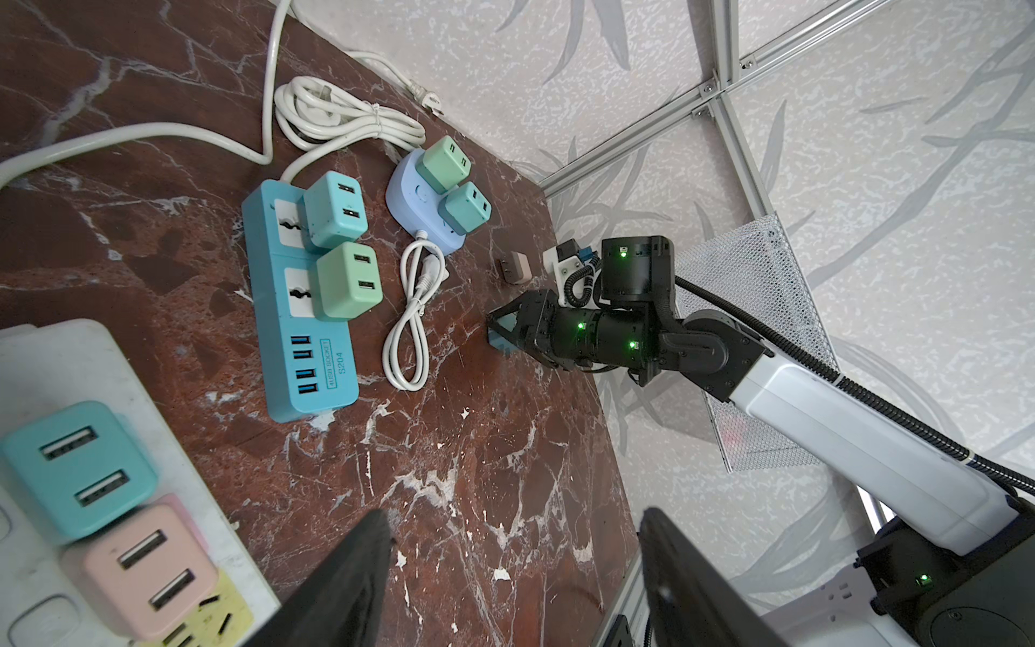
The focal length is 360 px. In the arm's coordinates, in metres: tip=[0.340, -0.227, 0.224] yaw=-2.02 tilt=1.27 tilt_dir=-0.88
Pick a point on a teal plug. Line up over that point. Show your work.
Teal plug: at (465, 210)
Spot straight below the gripper: (217, 558)
Offset right in the image ≈ 0.106 m
Offset up in the image ≈ 0.312 m
Image right, in the arm's axes = (cos(yaw), sin(yaw)) = (cos(-2.02), sin(-2.02)) = (-0.434, -0.901)
Image up, in the arm's axes = (-sin(yaw), cos(yaw)) = (0.901, -0.434)
Move = offset right × image right + offset up × image up = 0.106 × (-0.434, -0.901) + 0.312 × (0.901, -0.434) = (0.235, -0.231) m
New position = tip + move = (0.340, -0.227) + (0.235, -0.231) = (0.575, -0.458) m
Distance to move = √(0.235² + (-0.231)²) = 0.330 m
Lined up before moving (within 0.02 m)? 0.330 ≥ 0.02, so no
